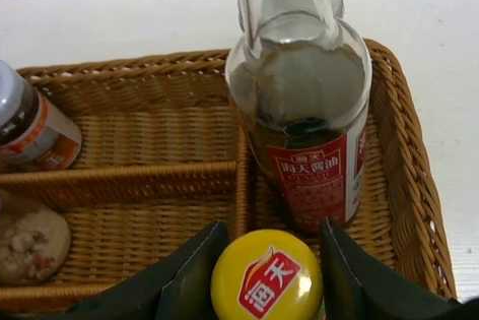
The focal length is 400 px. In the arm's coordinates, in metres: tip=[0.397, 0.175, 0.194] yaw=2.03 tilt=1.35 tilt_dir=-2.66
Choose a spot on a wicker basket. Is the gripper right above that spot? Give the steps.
Wicker basket: pixel (163, 168)
Going straight down, the gripper lands at: (304, 307)
Offset right in the image ≈ -0.094 m
Offset up in the image ≈ 0.089 m
Image right, in the arm's axes = (cos(yaw), sin(yaw)) = (cos(2.03), sin(2.03)) = (-0.443, 0.896)
Image up, in the arm's axes = (-sin(yaw), cos(yaw)) = (-0.896, -0.443)
Move = offset right * image right + offset up * image up = -0.094 * (-0.443, 0.896) + 0.089 * (-0.896, -0.443) = (-0.038, -0.124) m
New position = tip + move = (0.397, 0.175) + (-0.038, -0.124) = (0.359, 0.051) m
Length of the move = sqrt((-0.038)^2 + (-0.124)^2) = 0.130 m
Lined up (within 0.02 m)? 0.130 >= 0.02, so no
